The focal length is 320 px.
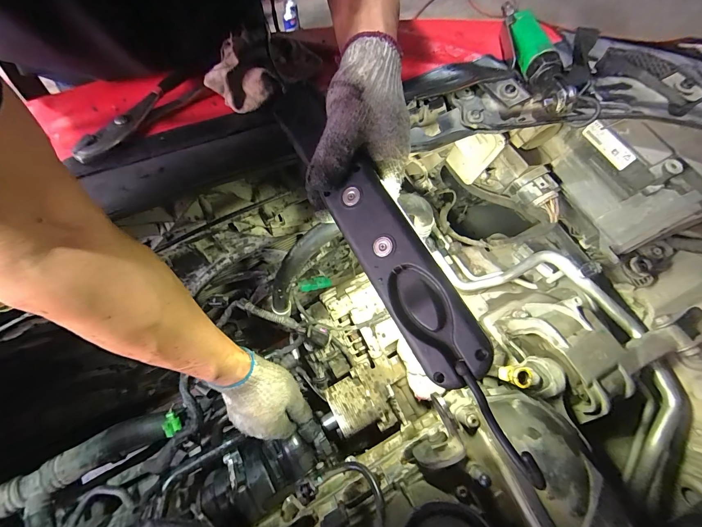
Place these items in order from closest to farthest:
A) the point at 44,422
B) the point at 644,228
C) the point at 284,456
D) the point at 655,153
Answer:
the point at 655,153, the point at 644,228, the point at 284,456, the point at 44,422

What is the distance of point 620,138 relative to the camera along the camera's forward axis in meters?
0.37

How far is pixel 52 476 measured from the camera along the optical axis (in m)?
0.43

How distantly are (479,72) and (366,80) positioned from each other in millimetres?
208

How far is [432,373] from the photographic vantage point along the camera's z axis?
218mm

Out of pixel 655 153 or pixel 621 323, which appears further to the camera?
pixel 621 323

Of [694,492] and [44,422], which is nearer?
[694,492]

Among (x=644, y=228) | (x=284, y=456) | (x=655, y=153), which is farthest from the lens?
(x=284, y=456)

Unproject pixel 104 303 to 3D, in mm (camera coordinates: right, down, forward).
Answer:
(-175, 28, 229)

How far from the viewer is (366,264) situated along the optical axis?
0.25 meters

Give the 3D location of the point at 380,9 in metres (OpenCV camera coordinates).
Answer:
(0.024, -0.209, 0.266)

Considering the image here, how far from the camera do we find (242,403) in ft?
1.26

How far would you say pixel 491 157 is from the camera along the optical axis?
0.42 metres

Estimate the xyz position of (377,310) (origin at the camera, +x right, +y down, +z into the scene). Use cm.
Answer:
(3.9, 6.8, 47.2)

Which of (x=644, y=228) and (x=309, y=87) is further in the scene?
(x=644, y=228)

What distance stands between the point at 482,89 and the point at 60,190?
411 millimetres

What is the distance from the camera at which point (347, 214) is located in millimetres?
257

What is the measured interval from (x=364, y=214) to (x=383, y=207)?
0.052 feet

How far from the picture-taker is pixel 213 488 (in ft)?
1.52

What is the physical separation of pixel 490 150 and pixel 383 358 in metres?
0.32

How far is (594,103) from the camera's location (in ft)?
1.14

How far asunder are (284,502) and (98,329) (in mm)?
323

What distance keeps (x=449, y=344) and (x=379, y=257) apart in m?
0.08
